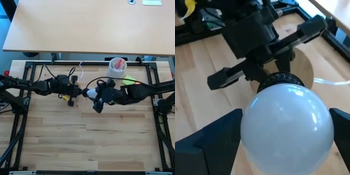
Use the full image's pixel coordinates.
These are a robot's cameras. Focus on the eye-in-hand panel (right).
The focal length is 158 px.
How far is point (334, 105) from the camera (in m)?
0.395
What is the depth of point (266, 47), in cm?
21.3
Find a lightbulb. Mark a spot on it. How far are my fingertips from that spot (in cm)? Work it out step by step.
Where the fingertips would meet: pixel (287, 115), depth ≈ 10.9 cm
Lightbulb: pixel (283, 123), depth ≈ 8.8 cm
Forward = object depth − fingertip depth = 8.8 − 10.9 = -2.1 cm
Right of the fingertips ≈ -0.4 cm
Down from the fingertips ≈ 0.1 cm
Straight-line distance = √(forward² + right² + down²) = √((-2.1)² + (-0.4)² + 0.1²) = 2.1 cm
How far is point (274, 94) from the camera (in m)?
0.095
